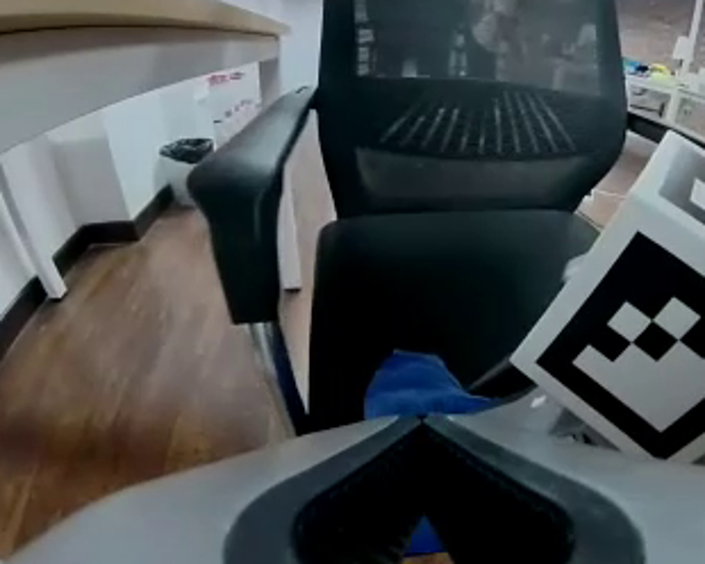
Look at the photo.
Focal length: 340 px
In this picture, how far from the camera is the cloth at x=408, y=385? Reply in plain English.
About 0.239 m from the camera.

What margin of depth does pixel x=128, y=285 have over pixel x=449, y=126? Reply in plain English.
It's 0.732 m farther away.

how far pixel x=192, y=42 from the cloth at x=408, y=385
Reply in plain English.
Roughly 0.372 m.

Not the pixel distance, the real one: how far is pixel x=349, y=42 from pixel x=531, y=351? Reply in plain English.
My estimate is 0.460 m.

